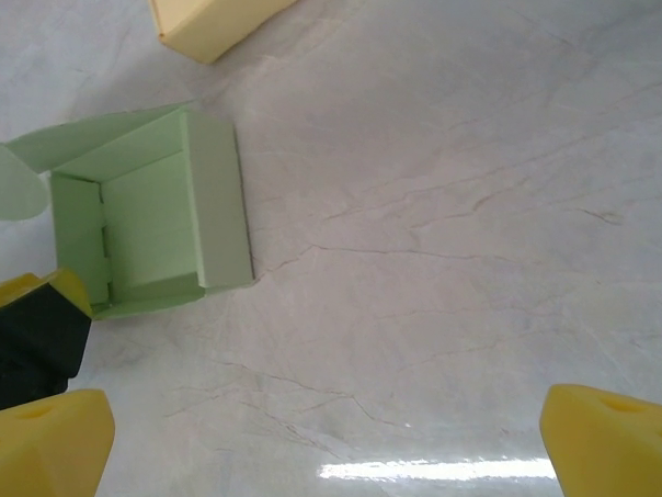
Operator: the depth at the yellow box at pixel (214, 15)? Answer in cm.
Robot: 24.0 cm
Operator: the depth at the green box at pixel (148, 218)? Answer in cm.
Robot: 31.6 cm
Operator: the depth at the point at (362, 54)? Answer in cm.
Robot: 23.2 cm
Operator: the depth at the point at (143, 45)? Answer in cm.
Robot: 31.7 cm
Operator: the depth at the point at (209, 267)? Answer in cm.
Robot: 23.6 cm
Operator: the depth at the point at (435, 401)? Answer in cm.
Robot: 21.5 cm
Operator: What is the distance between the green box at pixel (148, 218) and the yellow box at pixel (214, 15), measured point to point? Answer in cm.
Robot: 15.0 cm
